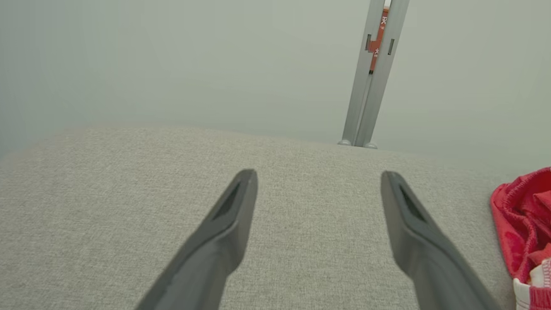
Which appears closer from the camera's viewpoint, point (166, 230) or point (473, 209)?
point (166, 230)

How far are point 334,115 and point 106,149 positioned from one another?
20.70 inches

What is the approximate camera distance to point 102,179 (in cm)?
34.1

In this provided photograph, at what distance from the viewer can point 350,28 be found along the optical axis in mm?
674

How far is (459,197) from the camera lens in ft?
1.149

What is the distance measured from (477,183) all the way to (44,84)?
95.2 cm

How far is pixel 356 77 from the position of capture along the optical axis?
0.723 m

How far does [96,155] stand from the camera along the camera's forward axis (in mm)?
388

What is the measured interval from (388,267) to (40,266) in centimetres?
27.2

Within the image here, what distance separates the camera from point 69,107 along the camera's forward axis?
32.17 inches

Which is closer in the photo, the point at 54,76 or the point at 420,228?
the point at 420,228

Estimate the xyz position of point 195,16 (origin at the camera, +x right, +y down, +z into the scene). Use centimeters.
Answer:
(-17.1, -30.3, 69.2)

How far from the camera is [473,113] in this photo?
29.07 inches

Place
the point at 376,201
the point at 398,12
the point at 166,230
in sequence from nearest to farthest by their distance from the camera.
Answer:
the point at 166,230 → the point at 376,201 → the point at 398,12

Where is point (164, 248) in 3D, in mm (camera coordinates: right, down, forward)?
(-90, 77, 258)

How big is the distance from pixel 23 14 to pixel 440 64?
3.132ft

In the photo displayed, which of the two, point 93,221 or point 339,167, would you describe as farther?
point 339,167

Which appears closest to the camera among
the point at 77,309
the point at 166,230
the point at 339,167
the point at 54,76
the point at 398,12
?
the point at 77,309

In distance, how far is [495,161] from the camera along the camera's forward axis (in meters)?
0.794

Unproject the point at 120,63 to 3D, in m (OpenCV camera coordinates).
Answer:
(-0.360, -0.214, 0.755)

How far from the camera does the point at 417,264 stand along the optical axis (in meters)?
0.074

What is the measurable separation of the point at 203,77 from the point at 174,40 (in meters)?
0.099

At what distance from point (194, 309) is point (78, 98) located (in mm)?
892
